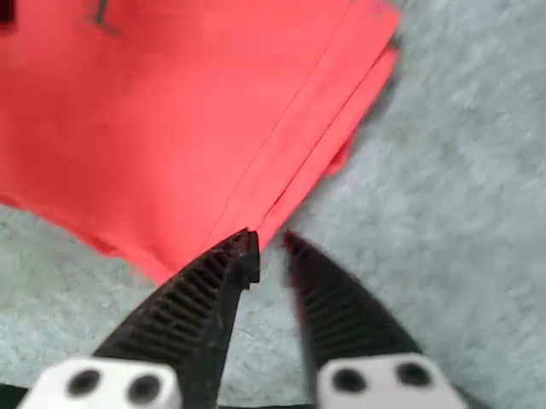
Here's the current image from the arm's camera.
**Given the surface at (131,296) and the surface at (308,221), return the one closer to the camera.
A. the surface at (308,221) B. the surface at (131,296)**
A.

**How distant is the surface at (124,14) from the surface at (223,140)?
A. 4 centimetres B. 6 centimetres C. 12 centimetres D. 2 centimetres**
B.

**camera to the surface at (124,14) distance pls
A. 16 centimetres B. 8 centimetres C. 57 centimetres D. 30 centimetres**
A.

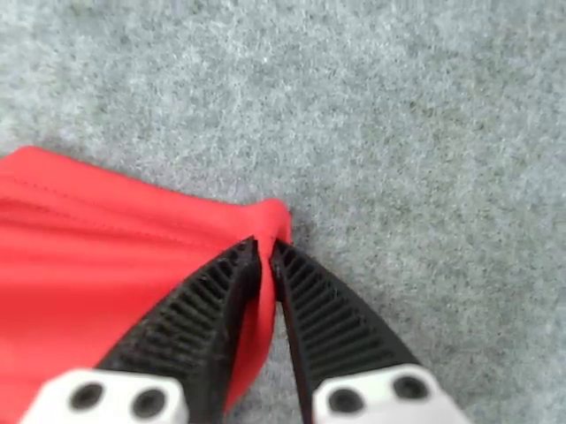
**How distant is the surface at (419,55) from the surface at (188,188)?
A. 13 centimetres B. 9 centimetres**
B.

**camera to the surface at (133,249) distance pls
A. 12 centimetres B. 20 centimetres**
A.

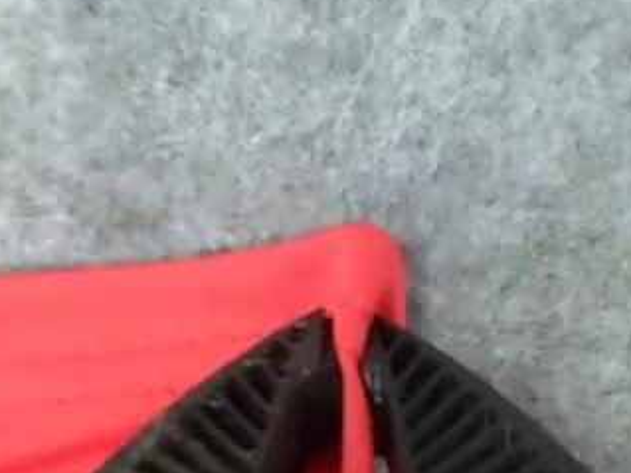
**How distant is the surface at (228,153) from the surface at (180,343) (cm)? Round it.**
3 centimetres

**camera to the surface at (180,343) distance pls
A. 6 centimetres B. 12 centimetres**
B.

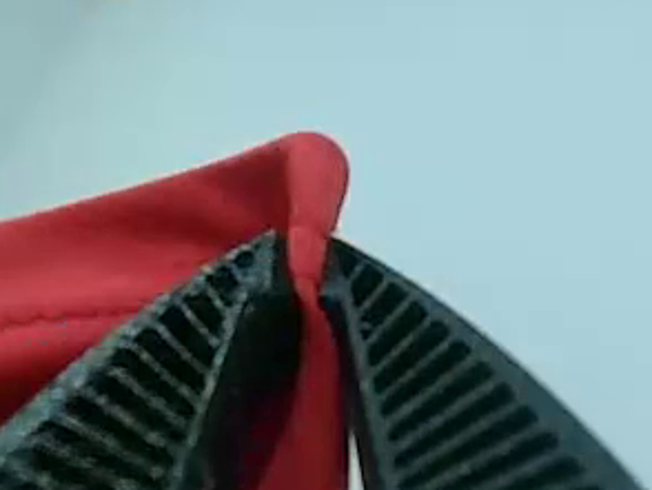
**How distant is the surface at (65,143) from the surface at (591,45)?
A. 88 centimetres B. 61 centimetres**
A.

**camera to the surface at (599,364) distance pls
A. 16 centimetres B. 55 centimetres C. 36 centimetres D. 24 centimetres**
B.

